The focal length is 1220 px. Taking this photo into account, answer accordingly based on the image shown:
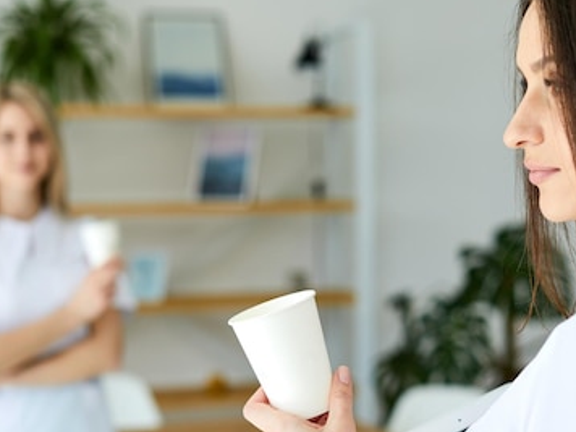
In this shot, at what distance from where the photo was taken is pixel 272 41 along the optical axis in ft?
17.3

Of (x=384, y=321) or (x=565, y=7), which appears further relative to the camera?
(x=384, y=321)

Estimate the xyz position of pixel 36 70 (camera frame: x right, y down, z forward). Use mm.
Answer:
(-959, -555, 4705)

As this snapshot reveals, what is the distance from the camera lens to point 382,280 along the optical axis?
546cm

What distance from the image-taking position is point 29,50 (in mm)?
4739

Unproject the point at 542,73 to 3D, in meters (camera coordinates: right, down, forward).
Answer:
(0.22, -0.12, 1.05)

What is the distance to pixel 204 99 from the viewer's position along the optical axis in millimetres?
5027

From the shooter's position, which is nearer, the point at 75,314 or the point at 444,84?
the point at 75,314

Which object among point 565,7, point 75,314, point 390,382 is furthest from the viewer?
point 390,382

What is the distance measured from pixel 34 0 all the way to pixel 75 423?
2.78m

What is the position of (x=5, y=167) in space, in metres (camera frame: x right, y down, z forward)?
(-0.63, -0.11, 2.76)

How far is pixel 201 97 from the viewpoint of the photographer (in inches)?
198

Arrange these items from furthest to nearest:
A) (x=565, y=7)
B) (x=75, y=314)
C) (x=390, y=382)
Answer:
(x=390, y=382) → (x=75, y=314) → (x=565, y=7)

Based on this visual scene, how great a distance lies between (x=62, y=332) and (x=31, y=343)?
0.07 metres

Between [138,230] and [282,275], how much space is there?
2.17ft

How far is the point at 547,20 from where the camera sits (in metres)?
1.03

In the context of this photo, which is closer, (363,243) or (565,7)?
(565,7)

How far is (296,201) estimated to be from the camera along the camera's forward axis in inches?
197

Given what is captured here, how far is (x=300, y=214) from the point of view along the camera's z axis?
5374 mm

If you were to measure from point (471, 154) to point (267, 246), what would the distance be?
1031 mm

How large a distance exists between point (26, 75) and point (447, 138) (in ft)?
6.18

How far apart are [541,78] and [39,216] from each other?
6.32 ft

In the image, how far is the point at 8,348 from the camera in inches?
102
